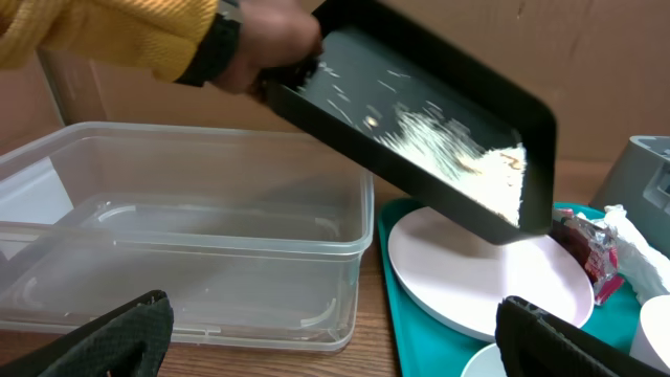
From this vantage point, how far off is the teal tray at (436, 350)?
~26.7 cm
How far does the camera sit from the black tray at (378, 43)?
~36.9 cm
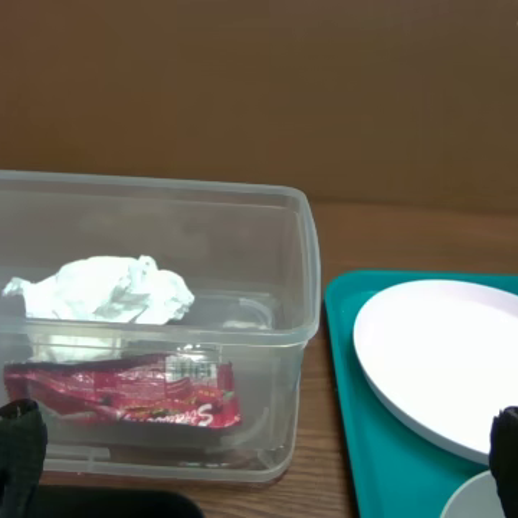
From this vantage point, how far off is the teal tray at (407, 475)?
~27.0 cm
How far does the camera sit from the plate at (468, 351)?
~36.0 cm
